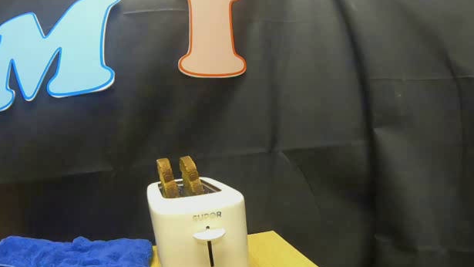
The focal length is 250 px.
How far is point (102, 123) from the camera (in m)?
0.422
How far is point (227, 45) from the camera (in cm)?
48.6
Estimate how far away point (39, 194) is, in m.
0.399
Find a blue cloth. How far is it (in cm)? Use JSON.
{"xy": [83, 266], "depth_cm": 32.6}
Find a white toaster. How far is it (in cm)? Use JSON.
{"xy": [200, 221], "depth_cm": 26.8}
